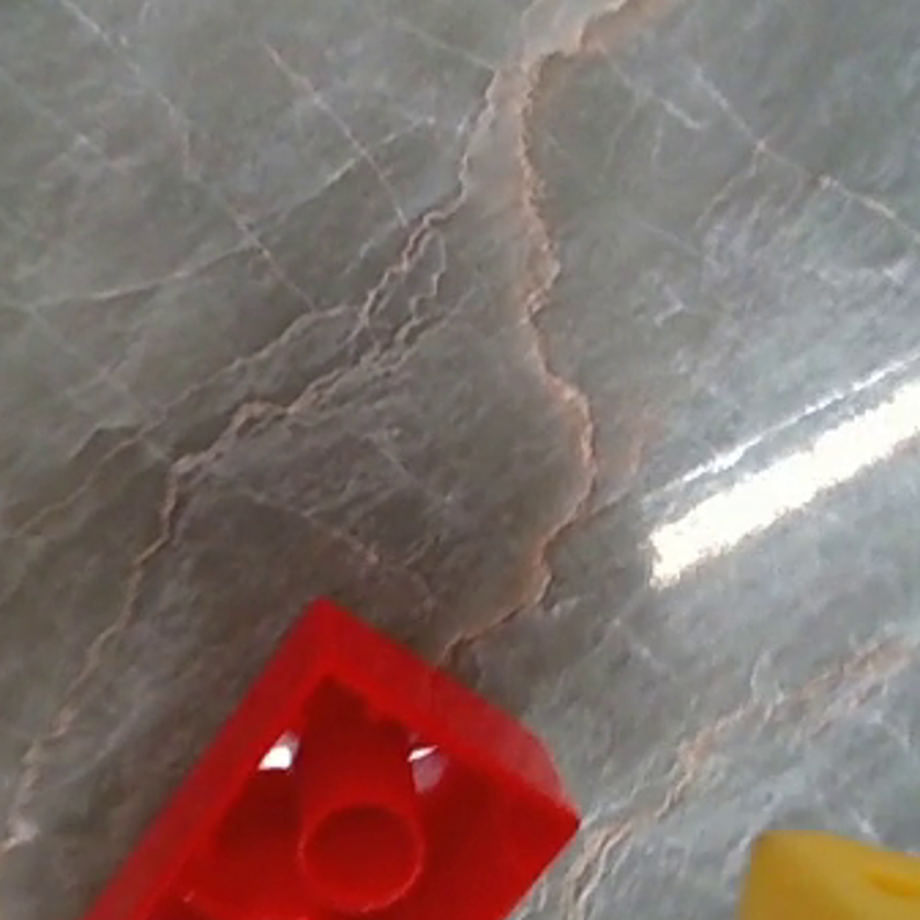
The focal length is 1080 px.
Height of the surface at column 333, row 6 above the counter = 0.0 inches.
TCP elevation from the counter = 1.3 inches.
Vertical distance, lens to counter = 4.6 inches.
